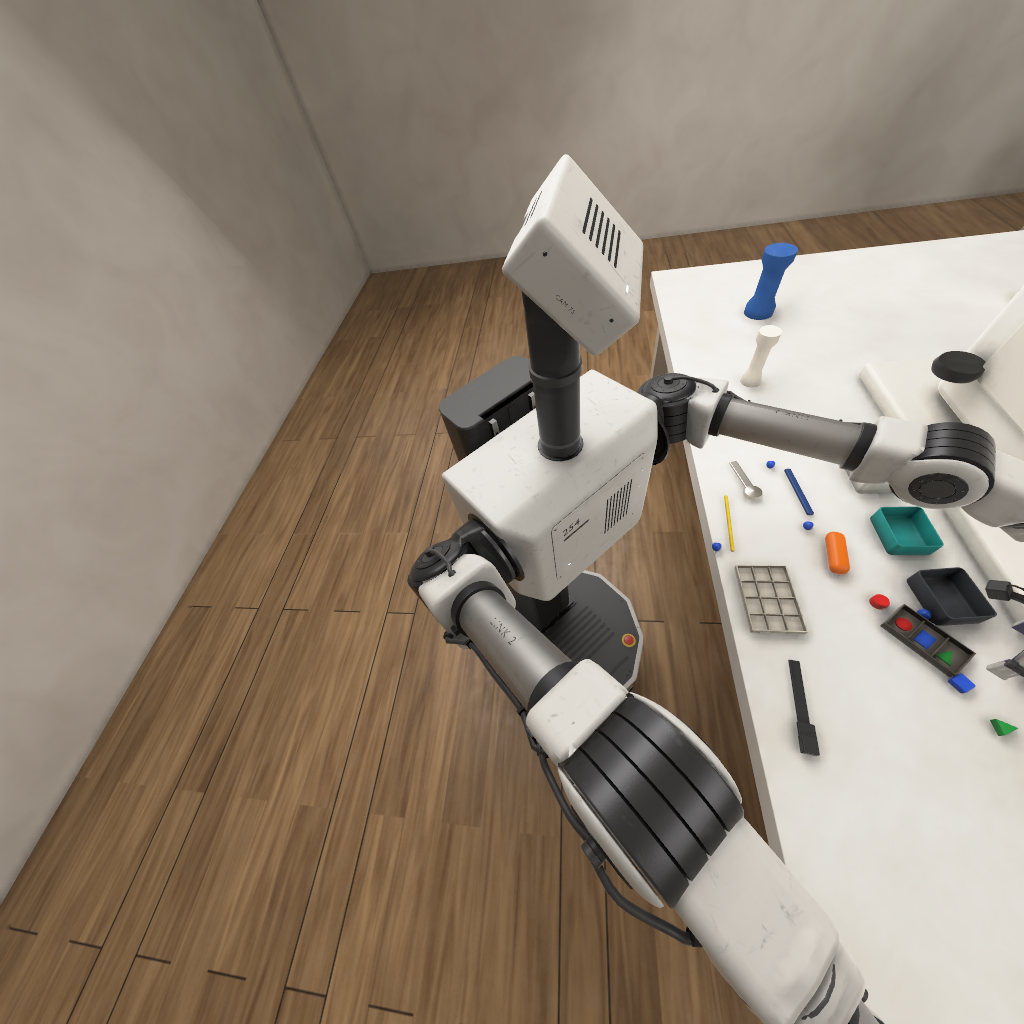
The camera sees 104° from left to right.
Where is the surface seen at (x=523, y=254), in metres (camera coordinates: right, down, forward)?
(0.009, -0.210, 0.325)

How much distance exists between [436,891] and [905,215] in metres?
5.364

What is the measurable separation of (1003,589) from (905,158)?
435.8cm

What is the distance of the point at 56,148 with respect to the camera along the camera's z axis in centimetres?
164.9

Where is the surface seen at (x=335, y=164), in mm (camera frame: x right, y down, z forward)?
(-1507, -2967, 3401)

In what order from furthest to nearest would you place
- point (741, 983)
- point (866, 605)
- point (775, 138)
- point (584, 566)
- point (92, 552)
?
1. point (775, 138)
2. point (92, 552)
3. point (866, 605)
4. point (584, 566)
5. point (741, 983)

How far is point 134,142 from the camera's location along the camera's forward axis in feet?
6.368

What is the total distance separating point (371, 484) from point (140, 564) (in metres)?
1.148

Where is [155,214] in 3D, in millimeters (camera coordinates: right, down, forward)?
(-1819, -1518, 2033)

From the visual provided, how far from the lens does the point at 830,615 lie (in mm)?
879

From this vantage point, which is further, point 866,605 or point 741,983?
point 866,605

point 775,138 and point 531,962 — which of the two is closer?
point 531,962

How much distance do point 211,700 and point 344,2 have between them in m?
4.363

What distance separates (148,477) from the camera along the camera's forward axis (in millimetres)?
1984

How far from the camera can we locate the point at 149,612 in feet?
6.496

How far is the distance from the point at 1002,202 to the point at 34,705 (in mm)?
6728

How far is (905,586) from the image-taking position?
0.890m

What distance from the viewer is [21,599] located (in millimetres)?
1529

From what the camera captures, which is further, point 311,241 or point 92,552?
point 311,241

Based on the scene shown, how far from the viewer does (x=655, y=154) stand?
3.171m

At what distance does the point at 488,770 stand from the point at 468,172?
427.9cm

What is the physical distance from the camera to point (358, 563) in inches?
82.24

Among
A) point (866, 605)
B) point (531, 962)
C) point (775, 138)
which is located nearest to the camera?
point (866, 605)
